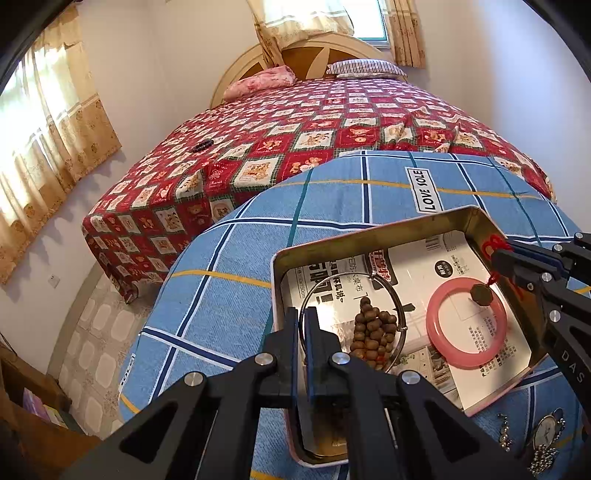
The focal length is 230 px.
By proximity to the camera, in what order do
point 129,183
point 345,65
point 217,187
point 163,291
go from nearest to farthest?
point 163,291 → point 217,187 → point 129,183 → point 345,65

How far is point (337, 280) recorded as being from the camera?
0.636 feet

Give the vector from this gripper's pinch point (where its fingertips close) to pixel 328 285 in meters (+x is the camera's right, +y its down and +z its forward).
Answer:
(0.027, -0.008, 0.062)

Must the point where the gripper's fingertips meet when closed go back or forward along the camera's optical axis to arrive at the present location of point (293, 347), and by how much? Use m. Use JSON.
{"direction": "back", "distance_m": 0.045}

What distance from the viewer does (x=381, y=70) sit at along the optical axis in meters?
1.252

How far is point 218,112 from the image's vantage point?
1.236 m

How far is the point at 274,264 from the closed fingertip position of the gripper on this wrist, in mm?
51

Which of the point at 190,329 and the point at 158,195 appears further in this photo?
the point at 158,195

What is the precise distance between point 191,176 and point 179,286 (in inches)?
14.46

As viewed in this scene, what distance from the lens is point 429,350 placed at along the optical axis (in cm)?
13.9

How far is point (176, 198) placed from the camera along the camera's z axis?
18.17 inches

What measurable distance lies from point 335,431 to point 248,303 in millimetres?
129

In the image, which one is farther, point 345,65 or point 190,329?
point 345,65

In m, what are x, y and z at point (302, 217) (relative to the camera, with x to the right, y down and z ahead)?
(0.005, -0.041, 0.253)

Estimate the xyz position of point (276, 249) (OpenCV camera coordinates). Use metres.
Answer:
(-0.022, -0.005, 0.232)

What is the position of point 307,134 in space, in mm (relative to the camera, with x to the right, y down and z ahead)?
(21, -266, 456)

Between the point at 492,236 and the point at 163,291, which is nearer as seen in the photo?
the point at 492,236

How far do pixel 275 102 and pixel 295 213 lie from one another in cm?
104.2

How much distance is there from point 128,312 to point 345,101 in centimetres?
152.1

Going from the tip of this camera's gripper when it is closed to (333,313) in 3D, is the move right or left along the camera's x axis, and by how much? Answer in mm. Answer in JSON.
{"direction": "right", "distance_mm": 29}

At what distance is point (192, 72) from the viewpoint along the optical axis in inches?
64.49

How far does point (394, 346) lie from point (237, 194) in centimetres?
38.8

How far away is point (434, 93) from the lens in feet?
4.928

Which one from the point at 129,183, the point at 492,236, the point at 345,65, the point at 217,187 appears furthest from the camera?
the point at 345,65

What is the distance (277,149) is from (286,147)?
2.1cm

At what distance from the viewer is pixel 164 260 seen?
2.178 feet

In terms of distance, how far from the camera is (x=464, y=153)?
316 millimetres
